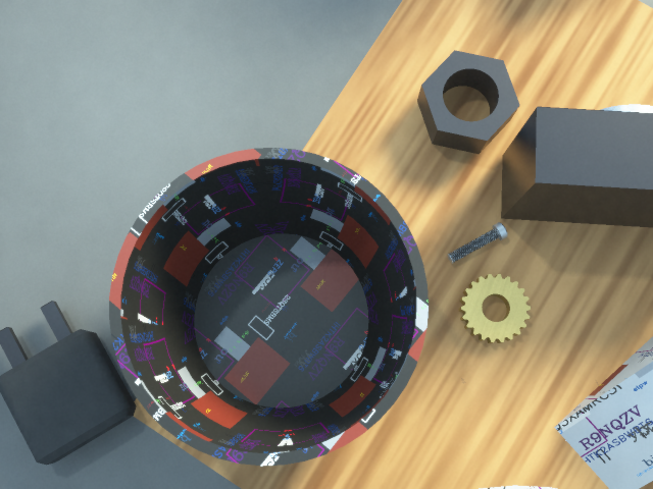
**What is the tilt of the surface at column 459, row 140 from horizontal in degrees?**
89°

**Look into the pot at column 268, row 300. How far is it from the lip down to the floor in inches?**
3 in

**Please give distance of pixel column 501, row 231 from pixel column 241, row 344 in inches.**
5 in

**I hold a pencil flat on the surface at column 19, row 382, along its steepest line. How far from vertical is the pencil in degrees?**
90°

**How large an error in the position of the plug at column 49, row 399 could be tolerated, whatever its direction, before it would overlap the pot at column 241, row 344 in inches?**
1 in

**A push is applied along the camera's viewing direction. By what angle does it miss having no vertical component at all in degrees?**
79°

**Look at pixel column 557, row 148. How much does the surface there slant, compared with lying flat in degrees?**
0°

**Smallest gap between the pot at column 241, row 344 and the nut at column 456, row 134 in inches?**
2 in

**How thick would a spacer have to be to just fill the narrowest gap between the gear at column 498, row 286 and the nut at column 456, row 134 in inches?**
2 in

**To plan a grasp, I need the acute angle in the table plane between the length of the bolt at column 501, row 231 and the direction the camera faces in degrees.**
64°

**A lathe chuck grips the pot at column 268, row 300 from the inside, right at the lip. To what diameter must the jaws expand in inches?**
4 in

